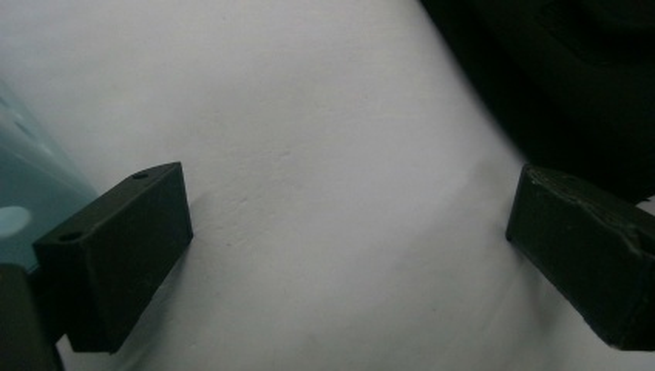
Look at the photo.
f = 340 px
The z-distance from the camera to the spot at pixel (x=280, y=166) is 0.107m.
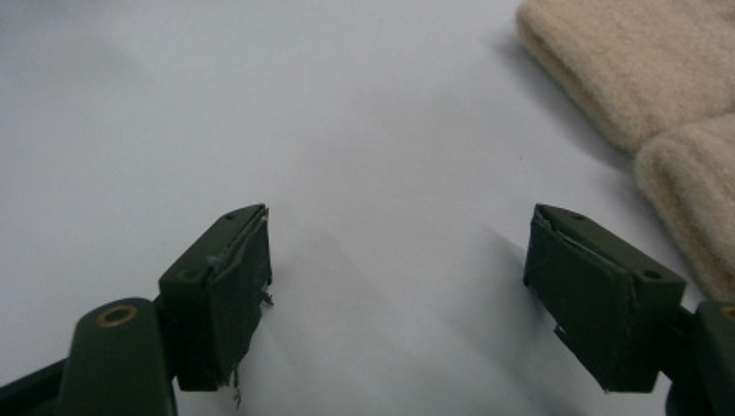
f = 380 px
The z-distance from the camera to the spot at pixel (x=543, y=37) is 0.135m.
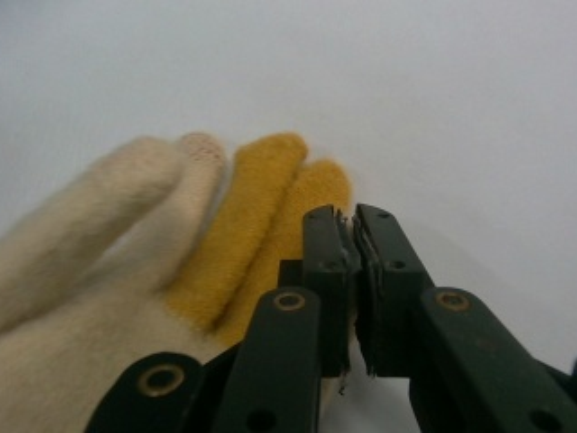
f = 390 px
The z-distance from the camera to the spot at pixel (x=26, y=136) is 0.160m.
